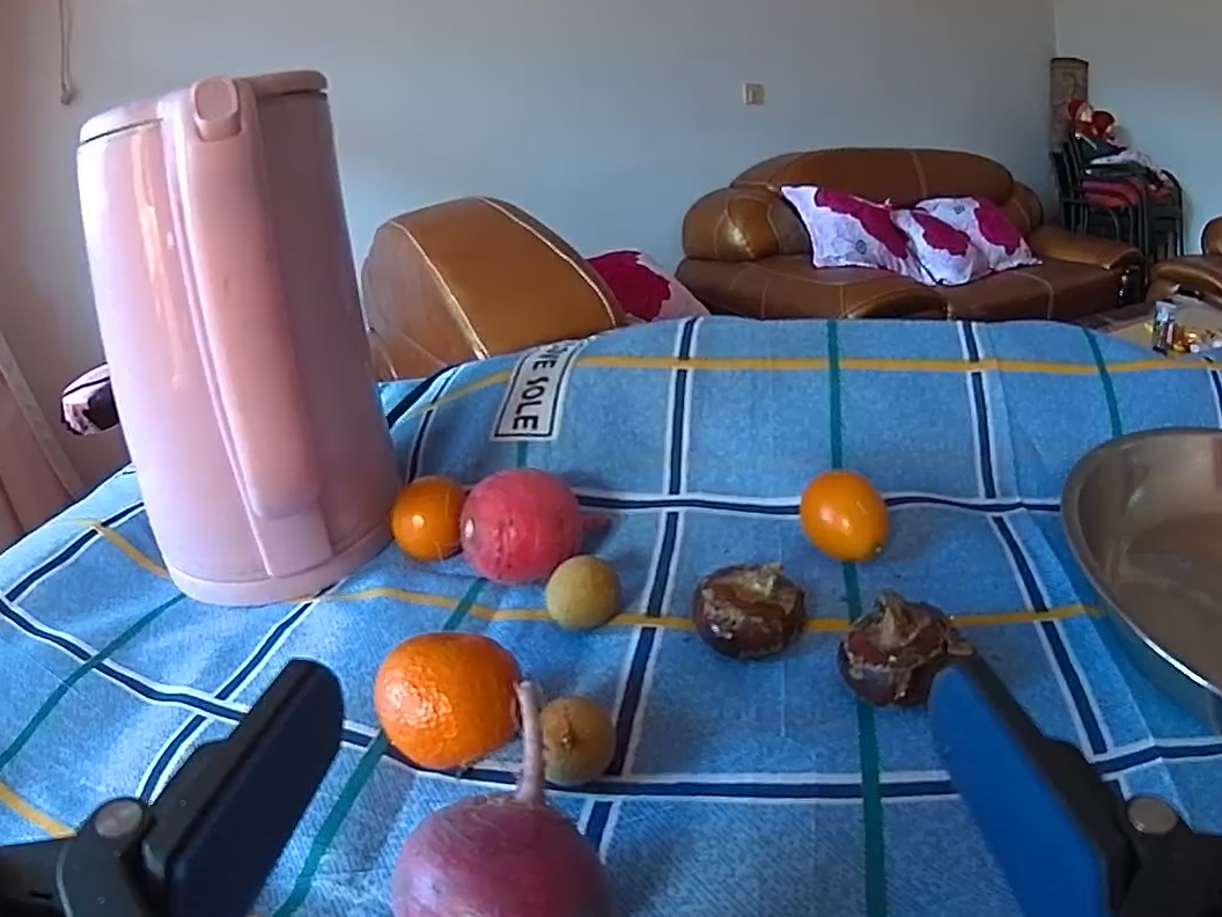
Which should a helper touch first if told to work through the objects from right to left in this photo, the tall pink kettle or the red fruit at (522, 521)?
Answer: the red fruit
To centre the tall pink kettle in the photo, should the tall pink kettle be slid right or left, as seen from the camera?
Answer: right
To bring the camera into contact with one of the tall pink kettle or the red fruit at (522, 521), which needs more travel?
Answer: the red fruit
